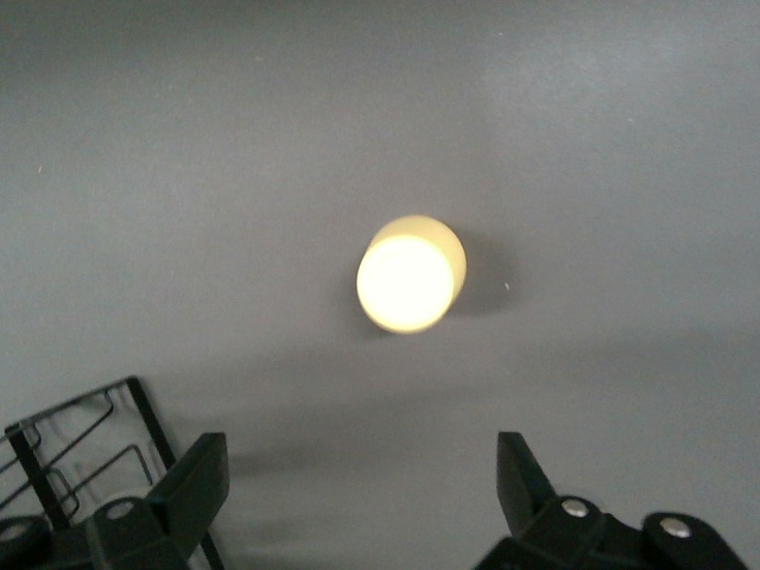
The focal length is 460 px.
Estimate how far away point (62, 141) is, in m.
0.37
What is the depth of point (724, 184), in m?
0.32
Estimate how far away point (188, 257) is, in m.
0.37
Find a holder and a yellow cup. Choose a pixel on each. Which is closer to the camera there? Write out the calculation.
Holder: pixel (71, 439), depth ≈ 41.1 cm
Yellow cup: pixel (406, 279), depth ≈ 26.9 cm
Depths: 26.9 < 41.1
Answer: yellow cup
